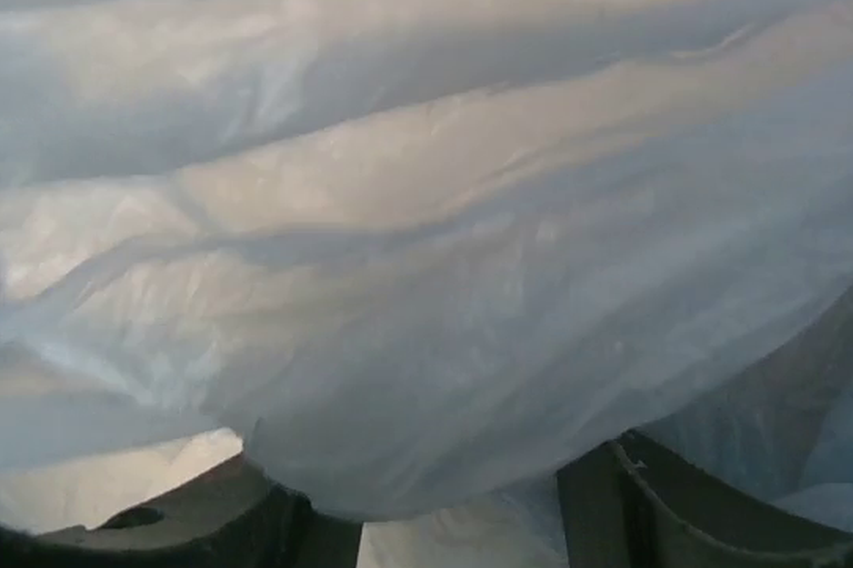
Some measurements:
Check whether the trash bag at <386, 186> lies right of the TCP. Nope.
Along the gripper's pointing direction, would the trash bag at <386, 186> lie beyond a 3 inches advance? Nope.
